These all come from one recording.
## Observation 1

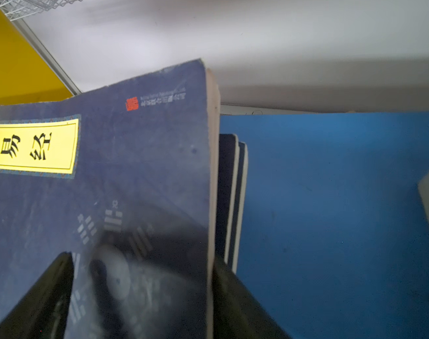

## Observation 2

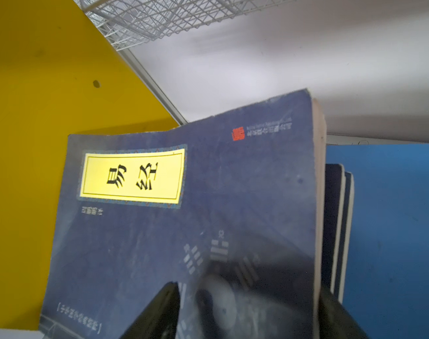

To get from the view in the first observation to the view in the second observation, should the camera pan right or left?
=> Left.
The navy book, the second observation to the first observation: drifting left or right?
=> Left.
